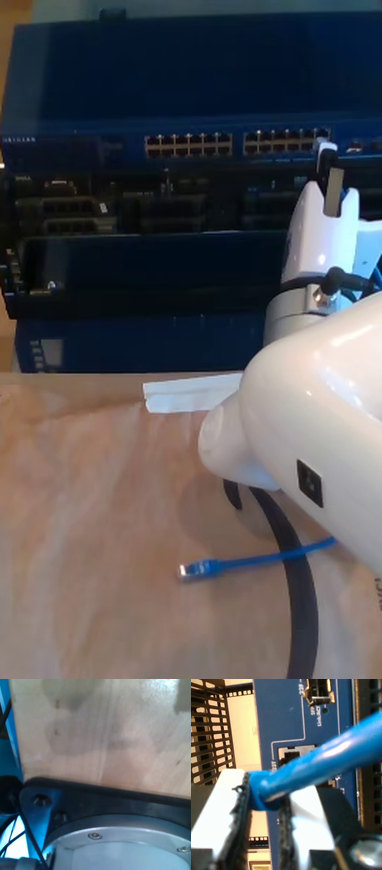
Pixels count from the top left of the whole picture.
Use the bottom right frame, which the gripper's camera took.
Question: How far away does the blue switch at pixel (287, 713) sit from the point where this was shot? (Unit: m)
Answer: Roughly 0.122 metres from the viewpoint.

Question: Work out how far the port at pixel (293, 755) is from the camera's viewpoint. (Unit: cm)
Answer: Maybe 12.6 centimetres.

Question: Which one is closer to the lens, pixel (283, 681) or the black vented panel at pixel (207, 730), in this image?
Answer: Pixel (283, 681) is closest.

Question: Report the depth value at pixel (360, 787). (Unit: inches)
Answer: Maybe 4.5 inches.

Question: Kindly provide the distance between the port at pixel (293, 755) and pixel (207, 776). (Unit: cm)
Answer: Somewhere around 30.4 centimetres.

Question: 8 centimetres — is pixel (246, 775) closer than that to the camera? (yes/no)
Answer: no

